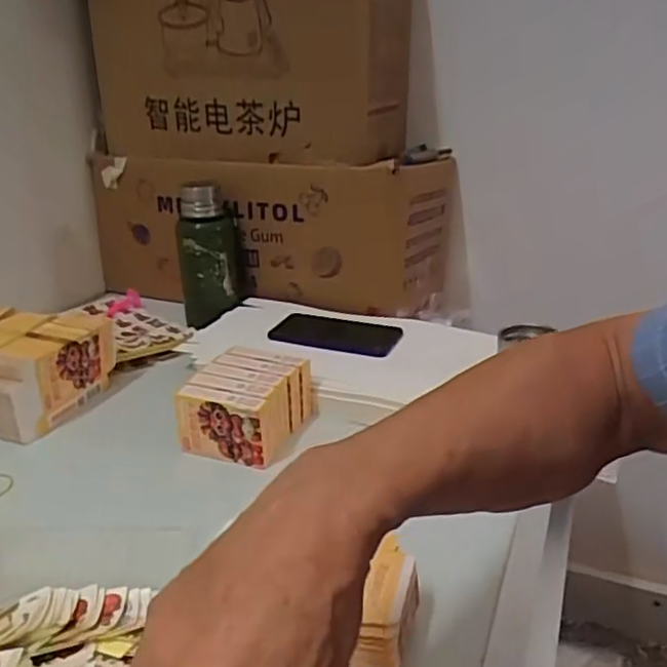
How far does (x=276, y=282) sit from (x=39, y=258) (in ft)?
1.367

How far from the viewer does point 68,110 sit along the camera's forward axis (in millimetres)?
973

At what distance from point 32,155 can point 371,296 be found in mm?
641

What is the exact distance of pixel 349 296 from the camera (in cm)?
125.5

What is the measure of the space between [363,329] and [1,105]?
62.2 cm

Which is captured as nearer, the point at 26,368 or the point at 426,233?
the point at 26,368

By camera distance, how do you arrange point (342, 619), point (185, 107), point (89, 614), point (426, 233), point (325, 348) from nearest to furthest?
point (342, 619) < point (89, 614) < point (325, 348) < point (185, 107) < point (426, 233)

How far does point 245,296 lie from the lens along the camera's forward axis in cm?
103.7

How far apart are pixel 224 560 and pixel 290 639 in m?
0.043

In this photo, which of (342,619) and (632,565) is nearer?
(342,619)

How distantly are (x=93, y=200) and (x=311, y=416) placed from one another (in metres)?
0.591

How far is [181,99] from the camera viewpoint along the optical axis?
968mm

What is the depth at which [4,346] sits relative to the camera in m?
0.688

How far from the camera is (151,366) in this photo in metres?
0.842

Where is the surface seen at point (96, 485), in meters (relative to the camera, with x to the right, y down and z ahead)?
(-0.230, 0.148, 0.641)

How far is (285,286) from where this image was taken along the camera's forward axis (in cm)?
106.4

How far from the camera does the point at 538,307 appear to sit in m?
1.453

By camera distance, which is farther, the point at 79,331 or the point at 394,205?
the point at 394,205

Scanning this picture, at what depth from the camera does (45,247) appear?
1.114 meters

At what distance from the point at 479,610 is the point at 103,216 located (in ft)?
2.858

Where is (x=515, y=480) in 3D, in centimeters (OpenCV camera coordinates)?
(9.6, 7.7, 34.6)

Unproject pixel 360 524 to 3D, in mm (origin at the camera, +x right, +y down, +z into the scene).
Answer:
(11, 79, 274)

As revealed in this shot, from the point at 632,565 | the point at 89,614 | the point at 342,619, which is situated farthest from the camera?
the point at 632,565
